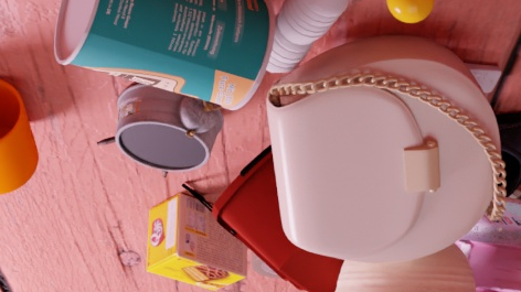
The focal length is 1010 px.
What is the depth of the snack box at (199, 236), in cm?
120.5
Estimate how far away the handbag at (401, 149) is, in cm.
95.1
